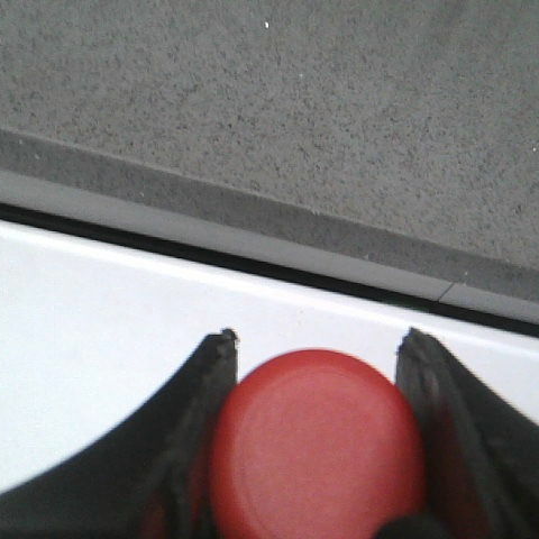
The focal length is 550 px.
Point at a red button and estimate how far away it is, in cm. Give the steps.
Position in the image: (318, 454)
Opposite edges: (213, 444), (421, 444)
Size in the image = 421 − 213 = 208 px
Real size ≈ 3.7 cm
Distance from the camera = focal length × real size ÷ size in the image = 550 × 3.7 ÷ 208 = 9.8 cm
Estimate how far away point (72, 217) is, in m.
0.419
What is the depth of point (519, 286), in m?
0.435
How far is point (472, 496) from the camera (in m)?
0.078
